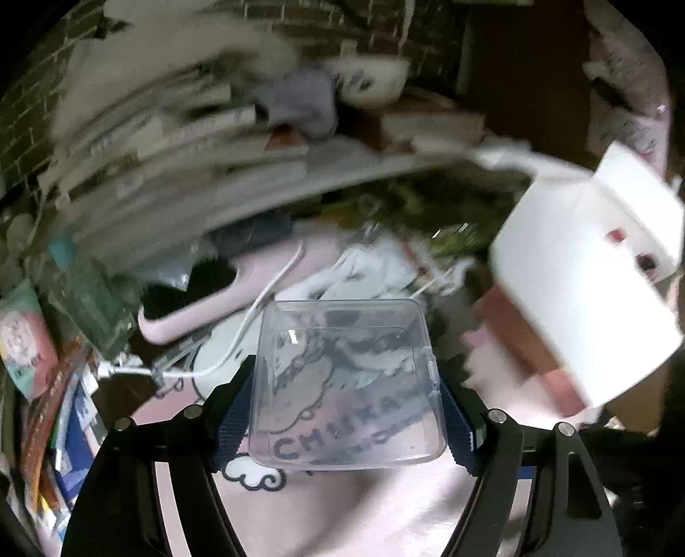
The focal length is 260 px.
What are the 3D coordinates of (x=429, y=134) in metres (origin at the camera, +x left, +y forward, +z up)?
(-0.098, 0.247, 0.178)

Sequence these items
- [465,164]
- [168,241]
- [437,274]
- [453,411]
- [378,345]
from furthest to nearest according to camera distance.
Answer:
[465,164]
[437,274]
[168,241]
[378,345]
[453,411]

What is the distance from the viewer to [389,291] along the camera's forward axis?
23.6cm

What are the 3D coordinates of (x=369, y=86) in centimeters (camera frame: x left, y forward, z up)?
(-3.0, 22.3, 22.5)

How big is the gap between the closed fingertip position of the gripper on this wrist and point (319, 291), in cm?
10.5

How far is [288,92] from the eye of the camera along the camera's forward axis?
0.215 meters

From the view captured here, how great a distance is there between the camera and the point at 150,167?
0.554 ft

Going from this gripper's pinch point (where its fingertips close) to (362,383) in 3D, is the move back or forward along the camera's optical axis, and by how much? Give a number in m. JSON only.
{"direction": "back", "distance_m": 0.032}

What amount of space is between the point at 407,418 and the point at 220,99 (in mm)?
323

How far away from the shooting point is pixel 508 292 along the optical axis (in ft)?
0.470

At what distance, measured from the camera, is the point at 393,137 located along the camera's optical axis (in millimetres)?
237

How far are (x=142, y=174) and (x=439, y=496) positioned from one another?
0.328 m

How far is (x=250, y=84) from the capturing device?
0.249 meters

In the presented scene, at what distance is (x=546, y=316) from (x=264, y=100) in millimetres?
288

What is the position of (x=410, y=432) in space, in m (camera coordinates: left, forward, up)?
(-0.025, 0.084, -0.050)

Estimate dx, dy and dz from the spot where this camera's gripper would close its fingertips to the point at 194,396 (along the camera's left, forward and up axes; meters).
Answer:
(0.104, 0.024, -0.039)

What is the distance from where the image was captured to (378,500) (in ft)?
0.387

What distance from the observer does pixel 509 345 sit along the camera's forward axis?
0.648 ft

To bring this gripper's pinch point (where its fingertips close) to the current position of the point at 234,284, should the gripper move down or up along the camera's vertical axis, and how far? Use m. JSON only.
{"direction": "up", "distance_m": 0.041}

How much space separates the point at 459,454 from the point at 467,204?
337 millimetres

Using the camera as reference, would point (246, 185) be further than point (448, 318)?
No

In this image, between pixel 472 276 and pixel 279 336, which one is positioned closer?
pixel 279 336

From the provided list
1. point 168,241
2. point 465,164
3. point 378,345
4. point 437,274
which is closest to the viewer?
point 378,345

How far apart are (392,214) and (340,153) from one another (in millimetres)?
111

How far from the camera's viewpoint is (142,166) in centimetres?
16.9

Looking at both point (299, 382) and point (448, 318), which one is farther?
point (448, 318)

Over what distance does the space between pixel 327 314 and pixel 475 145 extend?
32.1 cm
